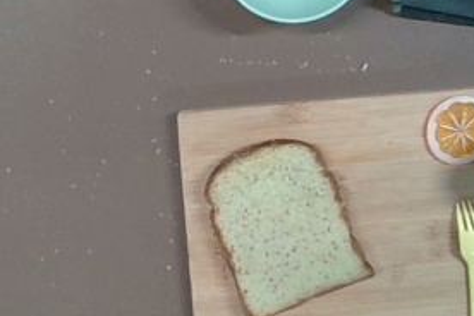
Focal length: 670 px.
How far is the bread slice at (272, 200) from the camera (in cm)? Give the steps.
Actual size ≈ 13.8 cm
Opposite edges: (251, 147), (310, 297)
Size in pixels = √((310 - 251)² + (297 - 147)²) = 161 px
Depth = focal length × actual size / size in pixels = 670 × 13.8 / 161 = 57.4 cm
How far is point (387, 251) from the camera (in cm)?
57.1
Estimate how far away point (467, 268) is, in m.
0.569
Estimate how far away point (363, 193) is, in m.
0.562
